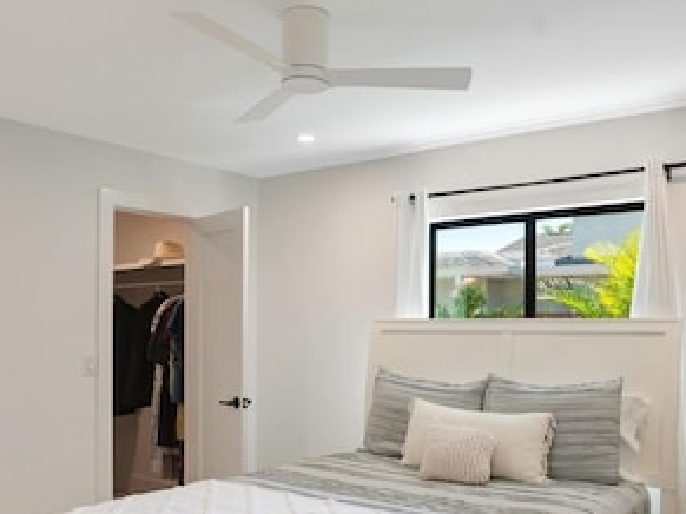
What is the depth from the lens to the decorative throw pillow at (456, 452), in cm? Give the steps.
Edges: (419, 456), (492, 456)
True size across the view ≈ 32.8 cm
Size in the image = 492 - 419 = 73 px
Focal length ≈ 700 px
Depth = focal length · true size / size in the image = 700 · 32.8 / 73 = 314.5 cm
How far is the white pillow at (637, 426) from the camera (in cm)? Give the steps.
Edges: (637, 394), (630, 451)
True size across the view ≈ 27.6 cm
Size in the image = √((637 - 630)² + (451 - 394)²) = 57 px
Depth = focal length · true size / size in the image = 700 · 27.6 / 57 = 338.9 cm
